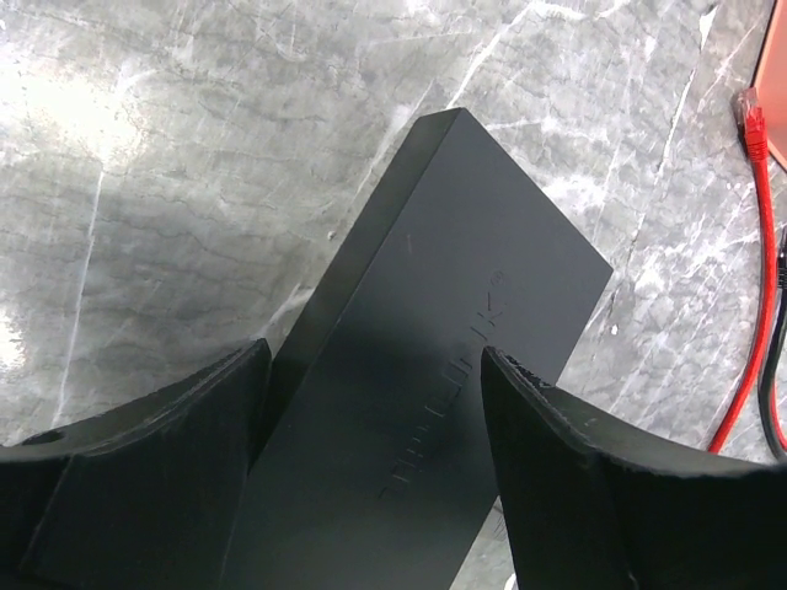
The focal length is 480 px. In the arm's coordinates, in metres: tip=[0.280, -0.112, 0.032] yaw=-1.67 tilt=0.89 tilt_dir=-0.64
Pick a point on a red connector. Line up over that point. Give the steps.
Red connector: pixel (753, 119)
Spot straight below the gripper: (372, 355)
Error right in the image ≈ 0.249 m
Error up in the image ≈ 0.101 m
Image right, in the arm's axes = (cos(yaw), sin(yaw)) = (cos(-1.67), sin(-1.67)) = (-0.099, -0.995)
Image up, in the arm's axes = (-sin(yaw), cos(yaw)) = (0.995, -0.099)
Move = error right × image right + error up × image up = 0.249 × (-0.099, -0.995) + 0.101 × (0.995, -0.099) = (0.076, -0.258) m
Target = tip + move = (0.280, -0.112) + (0.076, -0.258) = (0.356, -0.370) m
Length of the move = √(0.076² + (-0.258)²) = 0.269 m
Lined up to begin with (within 0.02 m)? 0.269 ≥ 0.02, so no
